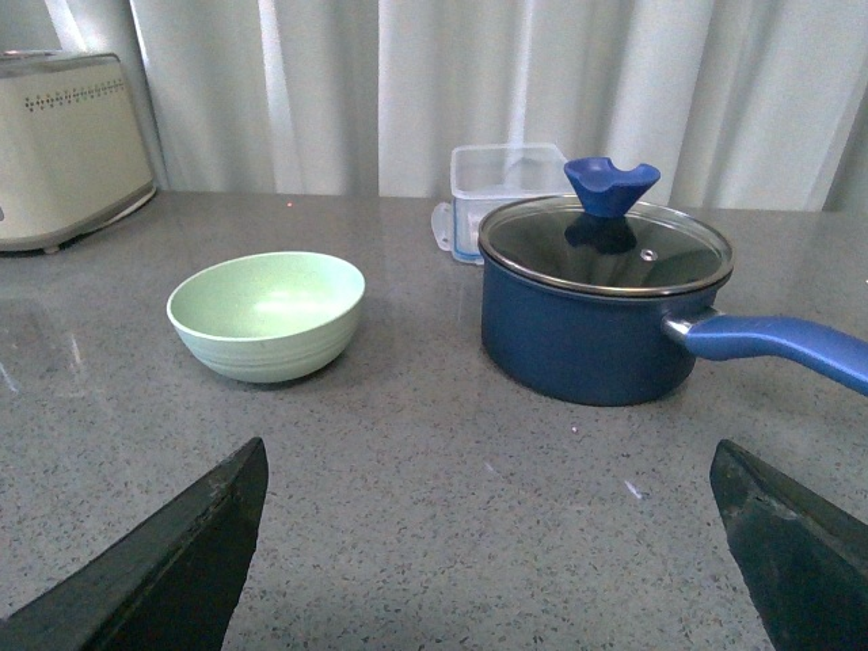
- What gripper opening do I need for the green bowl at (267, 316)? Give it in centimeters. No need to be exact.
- 12 centimeters
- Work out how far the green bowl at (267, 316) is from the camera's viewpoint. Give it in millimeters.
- 431 millimeters
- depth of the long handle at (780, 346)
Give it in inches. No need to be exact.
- 10 inches
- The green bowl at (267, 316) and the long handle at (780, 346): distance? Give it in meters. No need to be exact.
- 0.35 meters
